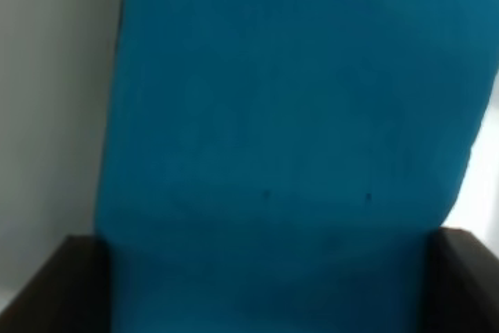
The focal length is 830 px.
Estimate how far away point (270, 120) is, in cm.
11.1
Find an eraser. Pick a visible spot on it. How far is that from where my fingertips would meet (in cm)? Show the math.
Where the fingertips would meet: pixel (268, 323), depth ≈ 12.0 cm
Eraser: pixel (336, 49), depth ≈ 10.8 cm
Forward = object depth − fingertip depth = 10.8 − 12.0 = -1.2 cm
Right of the fingertips ≈ 0.8 cm
Down from the fingertips ≈ -3.9 cm
Distance = √(forward² + right² + down²) = √((-1.2)² + 0.8² + (-3.9)²) = 4.2 cm
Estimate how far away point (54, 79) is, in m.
0.117
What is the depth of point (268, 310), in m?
0.118
